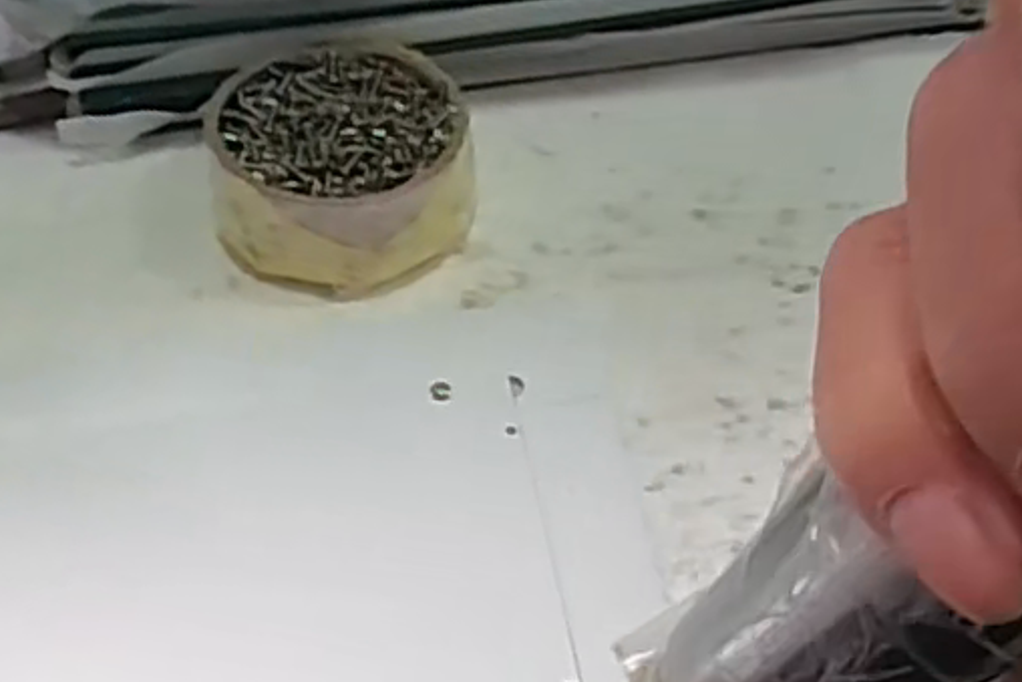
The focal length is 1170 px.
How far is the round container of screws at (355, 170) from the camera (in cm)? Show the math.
Edges: (211, 173), (476, 173)
Physical span ≈ 8.8 cm
Apparent span = 476 − 211 = 265 px
Depth = focal length × physical span ÷ apparent span = 1170 × 8.8 ÷ 265 = 38.9 cm
